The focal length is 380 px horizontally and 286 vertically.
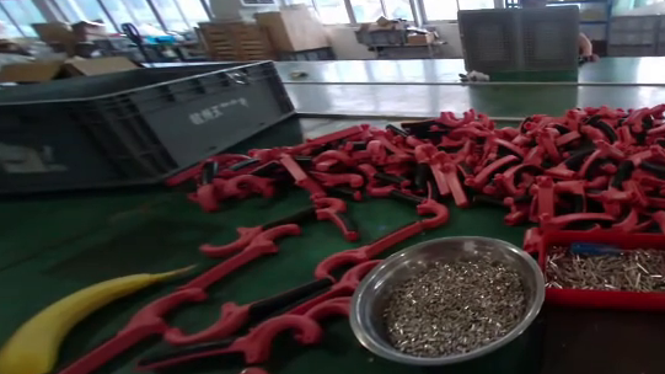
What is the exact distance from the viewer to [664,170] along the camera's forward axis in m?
0.421

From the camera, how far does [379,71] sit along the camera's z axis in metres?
7.533

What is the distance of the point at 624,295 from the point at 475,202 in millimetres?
296

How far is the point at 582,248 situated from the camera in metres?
0.405

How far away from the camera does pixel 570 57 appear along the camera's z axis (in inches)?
63.97

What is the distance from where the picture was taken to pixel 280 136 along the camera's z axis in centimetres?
144.4

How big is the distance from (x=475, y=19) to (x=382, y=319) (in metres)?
1.854

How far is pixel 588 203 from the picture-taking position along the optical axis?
464 millimetres

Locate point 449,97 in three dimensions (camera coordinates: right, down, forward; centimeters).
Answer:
(200.3, -222.9, 711.2)

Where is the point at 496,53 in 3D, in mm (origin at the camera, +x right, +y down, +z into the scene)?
(734, -877, 1729)

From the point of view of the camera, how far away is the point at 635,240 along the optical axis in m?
0.368

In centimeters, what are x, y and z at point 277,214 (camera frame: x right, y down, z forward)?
(-7.9, 5.8, 76.1)

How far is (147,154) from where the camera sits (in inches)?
38.78

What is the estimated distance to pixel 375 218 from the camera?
0.674 meters
